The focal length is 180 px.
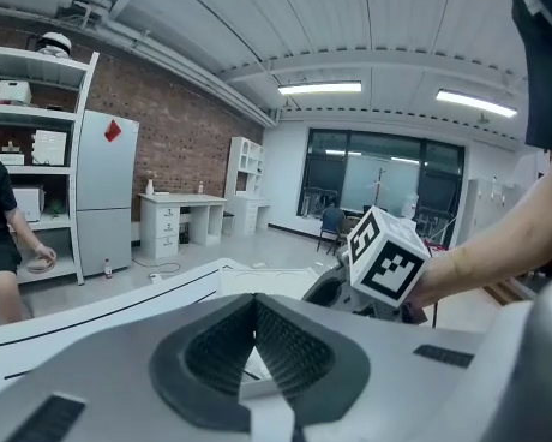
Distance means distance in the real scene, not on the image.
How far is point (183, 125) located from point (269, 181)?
2.49 meters

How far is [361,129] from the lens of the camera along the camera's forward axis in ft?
12.07

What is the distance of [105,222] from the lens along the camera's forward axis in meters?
1.23

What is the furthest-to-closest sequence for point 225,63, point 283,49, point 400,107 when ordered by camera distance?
point 400,107, point 225,63, point 283,49

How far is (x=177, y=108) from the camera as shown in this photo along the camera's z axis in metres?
2.13

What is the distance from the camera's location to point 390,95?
2.48 m

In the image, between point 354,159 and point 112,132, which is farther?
point 354,159

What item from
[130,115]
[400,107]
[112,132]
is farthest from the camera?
[400,107]

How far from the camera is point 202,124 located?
261.2 cm

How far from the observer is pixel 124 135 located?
119.2cm

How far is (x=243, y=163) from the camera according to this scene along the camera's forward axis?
11.450 feet

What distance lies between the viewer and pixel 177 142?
7.573ft

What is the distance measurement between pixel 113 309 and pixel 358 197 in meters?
4.38

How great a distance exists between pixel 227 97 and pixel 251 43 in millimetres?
1121

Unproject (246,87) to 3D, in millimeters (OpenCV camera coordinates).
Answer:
(-491, -2537, 2883)

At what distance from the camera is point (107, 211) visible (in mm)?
1234

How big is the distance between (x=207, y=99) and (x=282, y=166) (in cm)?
228.9

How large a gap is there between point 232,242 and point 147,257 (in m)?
1.45

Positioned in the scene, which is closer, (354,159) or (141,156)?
(141,156)

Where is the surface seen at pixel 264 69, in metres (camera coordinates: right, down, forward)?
(-0.096, -2.140, 2.072)

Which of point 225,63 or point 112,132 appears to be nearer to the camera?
point 112,132

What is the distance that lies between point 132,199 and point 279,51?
9.264ft

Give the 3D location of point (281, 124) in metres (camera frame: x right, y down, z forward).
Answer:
(0.182, -2.385, 4.144)
